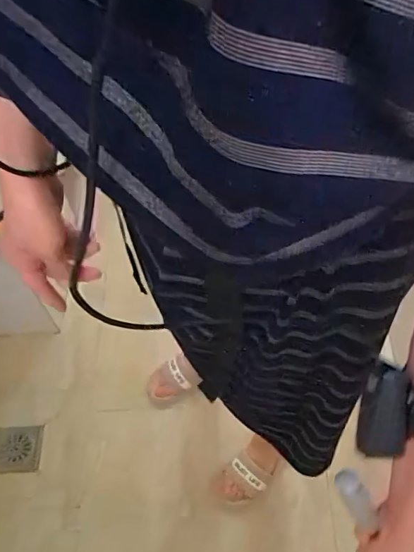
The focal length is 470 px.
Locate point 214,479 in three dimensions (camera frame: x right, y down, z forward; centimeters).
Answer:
(1.5, 50.5, 108.7)

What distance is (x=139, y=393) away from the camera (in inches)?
49.39

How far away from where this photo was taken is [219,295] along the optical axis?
43.5 cm

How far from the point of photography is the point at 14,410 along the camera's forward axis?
1.280 meters

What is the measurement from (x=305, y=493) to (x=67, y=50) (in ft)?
3.477

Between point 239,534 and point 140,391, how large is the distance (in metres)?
0.459

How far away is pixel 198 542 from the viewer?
99.8 cm

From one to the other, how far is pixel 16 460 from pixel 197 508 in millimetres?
488

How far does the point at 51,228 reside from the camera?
476 millimetres

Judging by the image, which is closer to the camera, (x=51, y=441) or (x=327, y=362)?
(x=327, y=362)

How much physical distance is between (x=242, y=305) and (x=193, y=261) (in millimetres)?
62

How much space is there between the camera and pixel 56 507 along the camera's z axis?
1076mm

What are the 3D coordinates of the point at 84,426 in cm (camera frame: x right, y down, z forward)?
(-32.3, 40.1, 122.0)

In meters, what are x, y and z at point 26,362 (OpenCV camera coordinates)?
(-0.512, 0.258, 1.376)

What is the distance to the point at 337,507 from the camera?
1026 millimetres

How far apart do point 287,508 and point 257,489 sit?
0.095 m

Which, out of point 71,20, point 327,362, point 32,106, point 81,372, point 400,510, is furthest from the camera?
point 81,372

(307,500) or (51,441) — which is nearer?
(307,500)

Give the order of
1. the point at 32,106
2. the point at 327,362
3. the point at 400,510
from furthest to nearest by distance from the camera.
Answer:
the point at 327,362 → the point at 400,510 → the point at 32,106

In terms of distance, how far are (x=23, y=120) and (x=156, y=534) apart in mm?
921

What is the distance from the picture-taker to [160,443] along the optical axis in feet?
3.818

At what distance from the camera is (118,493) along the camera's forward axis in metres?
1.087

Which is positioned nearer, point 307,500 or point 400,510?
point 400,510
